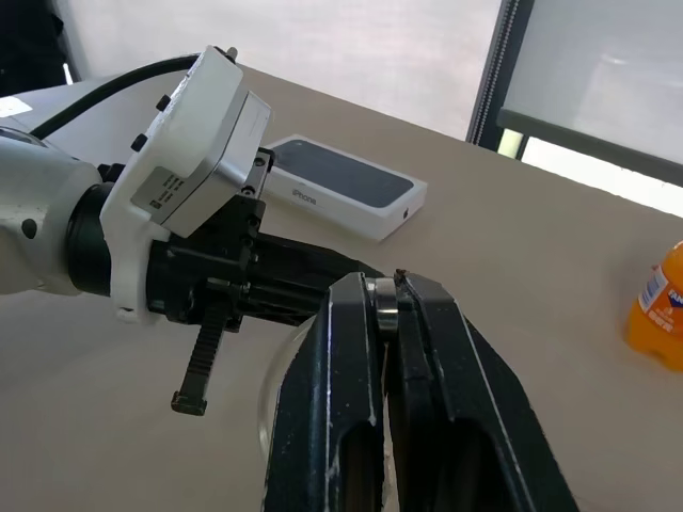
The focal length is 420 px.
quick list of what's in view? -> Robot arm, gripper jaws, phone box, orange bottle, partly hidden clear round object, table
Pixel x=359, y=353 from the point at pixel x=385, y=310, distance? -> 1.3 cm
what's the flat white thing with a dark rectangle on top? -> An iPhone box
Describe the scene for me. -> A wrist or gripper camera looks over a plain greyish-brown tabletop, with black gripper jaws in the foreground. A white robot arm with a black gripper reaches in from the left, and a round, clear-looking object is partly hidden behind the jaws. A white box sits near the back and an orange bottle is at the right edge.
